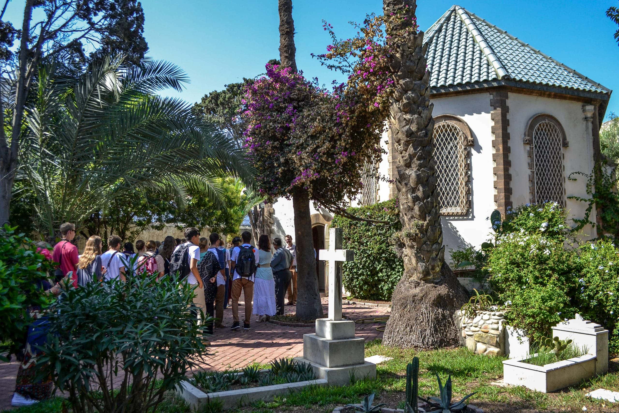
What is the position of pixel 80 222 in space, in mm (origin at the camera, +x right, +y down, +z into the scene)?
(-4632, 318, 10109)

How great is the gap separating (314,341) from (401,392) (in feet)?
3.91

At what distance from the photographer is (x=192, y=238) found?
8.85 metres

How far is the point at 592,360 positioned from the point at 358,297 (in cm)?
879

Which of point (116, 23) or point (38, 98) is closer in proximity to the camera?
point (38, 98)

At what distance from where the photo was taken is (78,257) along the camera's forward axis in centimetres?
712

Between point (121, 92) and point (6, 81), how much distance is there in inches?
115

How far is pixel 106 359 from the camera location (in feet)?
12.7

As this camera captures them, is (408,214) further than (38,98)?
No

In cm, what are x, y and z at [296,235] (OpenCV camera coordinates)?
(-28, 63, 1085)

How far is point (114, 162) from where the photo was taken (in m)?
9.08

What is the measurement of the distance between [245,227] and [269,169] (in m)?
23.3

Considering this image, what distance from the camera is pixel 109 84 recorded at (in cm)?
963

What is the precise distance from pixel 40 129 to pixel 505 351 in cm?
879

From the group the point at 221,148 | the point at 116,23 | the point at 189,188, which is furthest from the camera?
the point at 189,188

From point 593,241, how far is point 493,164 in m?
3.07

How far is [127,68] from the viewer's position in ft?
33.7

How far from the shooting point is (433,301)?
25.7ft

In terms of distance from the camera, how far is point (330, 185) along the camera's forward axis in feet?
34.0

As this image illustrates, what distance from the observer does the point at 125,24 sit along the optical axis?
12.3 metres

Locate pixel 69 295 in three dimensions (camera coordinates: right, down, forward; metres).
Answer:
(-1.80, 0.67, 3.75)

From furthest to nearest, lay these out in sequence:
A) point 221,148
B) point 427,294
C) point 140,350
point 221,148 → point 427,294 → point 140,350
